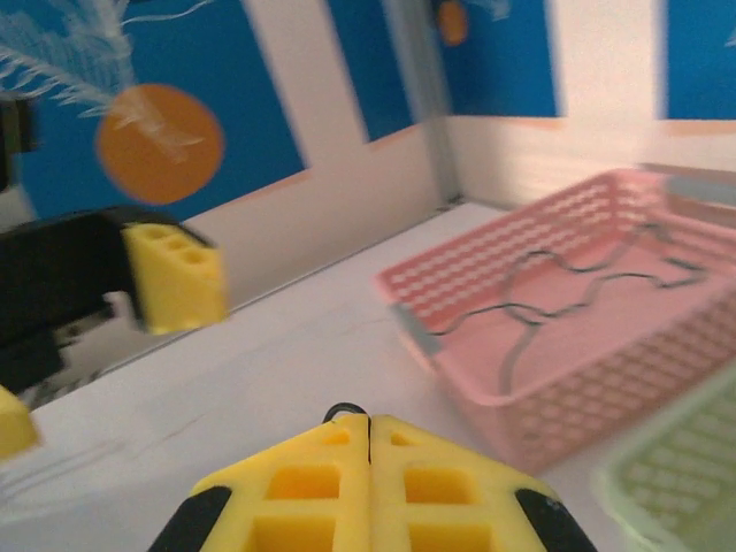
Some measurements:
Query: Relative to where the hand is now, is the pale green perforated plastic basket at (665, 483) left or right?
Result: Right
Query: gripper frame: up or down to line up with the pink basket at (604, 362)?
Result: Down
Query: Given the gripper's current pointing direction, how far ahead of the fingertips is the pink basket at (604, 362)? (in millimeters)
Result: 143 mm
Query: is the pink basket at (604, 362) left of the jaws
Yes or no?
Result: No
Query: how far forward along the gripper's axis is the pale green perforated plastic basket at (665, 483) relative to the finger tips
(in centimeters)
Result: 8.0 cm
